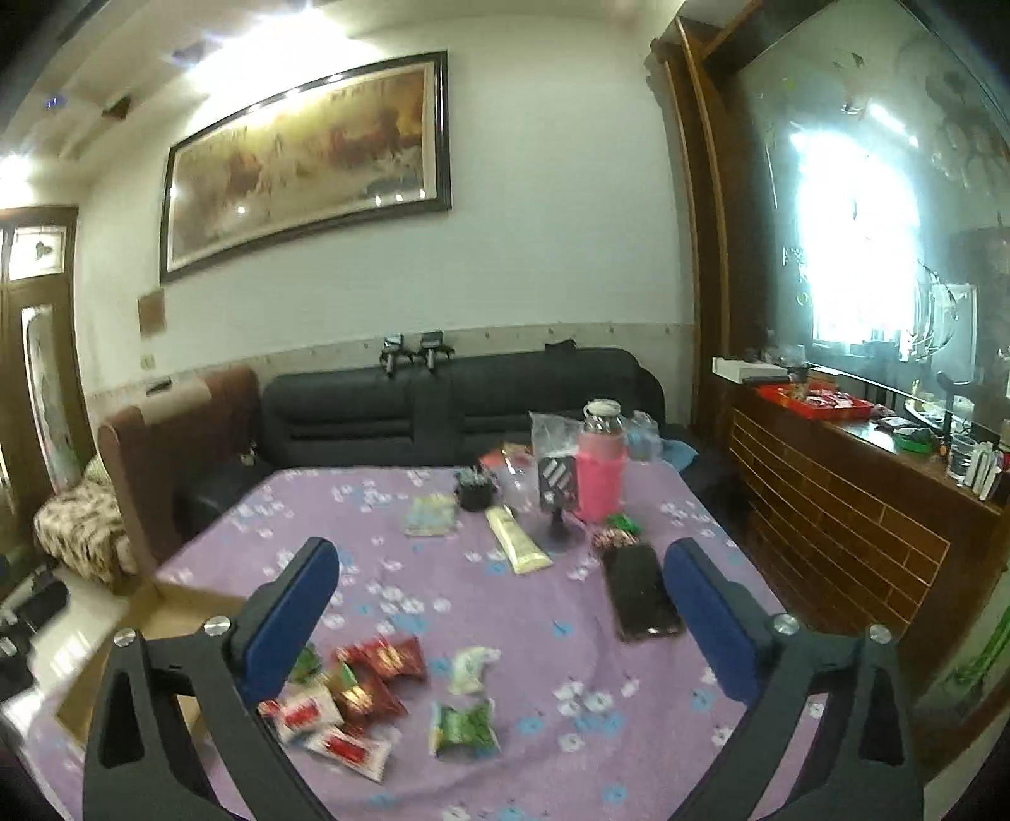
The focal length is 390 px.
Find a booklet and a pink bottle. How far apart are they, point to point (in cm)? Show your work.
Booklet: pixel (433, 515), depth ≈ 63.5 cm
Pink bottle: pixel (602, 467), depth ≈ 55.0 cm
Gap in the image plane ≈ 27.7 cm
Depth gap = 63.5 - 55.0 = 8.5 cm
Total distance = √(gap in the image plane² + depth gap²) = √(27.7² + 8.5²) = 29.0 cm
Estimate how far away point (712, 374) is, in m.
1.519
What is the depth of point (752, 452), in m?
1.107
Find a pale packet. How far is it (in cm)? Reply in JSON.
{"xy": [470, 669], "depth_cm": 32.6}
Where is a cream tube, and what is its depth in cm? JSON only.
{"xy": [518, 546], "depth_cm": 52.2}
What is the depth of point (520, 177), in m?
1.550
